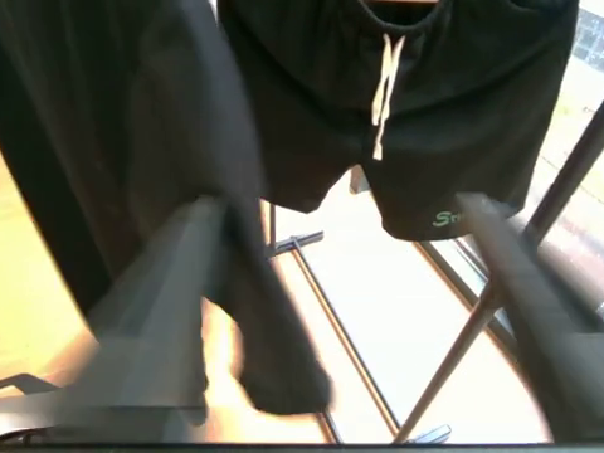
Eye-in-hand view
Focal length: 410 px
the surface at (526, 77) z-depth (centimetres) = 51.7
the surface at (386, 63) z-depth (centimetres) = 46.3
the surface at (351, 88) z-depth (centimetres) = 50.9
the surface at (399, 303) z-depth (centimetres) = 123.9
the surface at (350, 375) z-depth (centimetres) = 108.8
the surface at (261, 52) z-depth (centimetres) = 50.3
